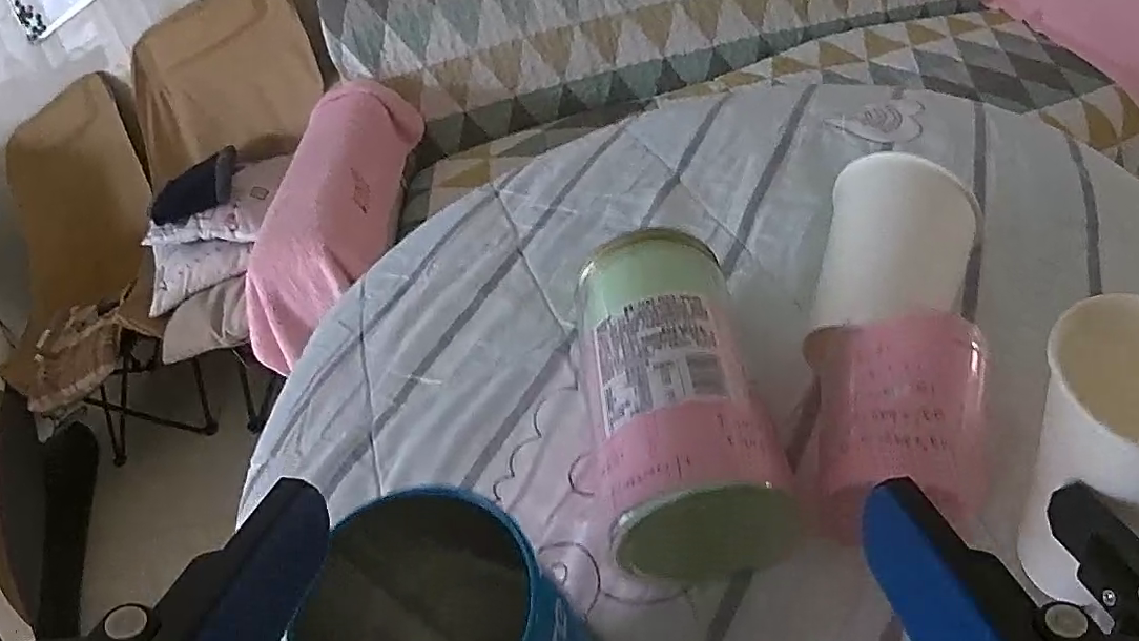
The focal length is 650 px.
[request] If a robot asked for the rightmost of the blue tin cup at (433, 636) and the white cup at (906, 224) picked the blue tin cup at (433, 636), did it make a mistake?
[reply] Yes.
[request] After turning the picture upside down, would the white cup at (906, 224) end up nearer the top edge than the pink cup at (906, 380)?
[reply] No.
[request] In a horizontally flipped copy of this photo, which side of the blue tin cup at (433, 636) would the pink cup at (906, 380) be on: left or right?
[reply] Left.
